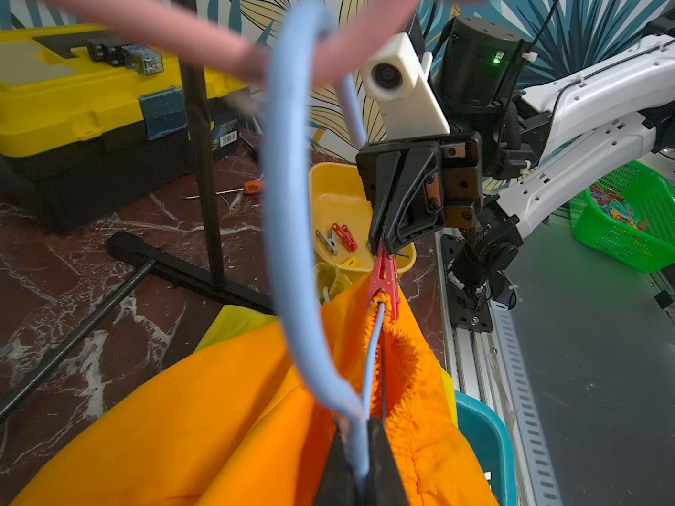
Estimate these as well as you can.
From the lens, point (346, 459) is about 3.0 inches away.
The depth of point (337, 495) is 2.6 inches.
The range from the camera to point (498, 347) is 19.3 inches.
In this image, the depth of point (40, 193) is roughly 15.7 inches.
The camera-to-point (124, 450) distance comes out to 7.8 inches.
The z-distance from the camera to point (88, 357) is 14.6 inches.
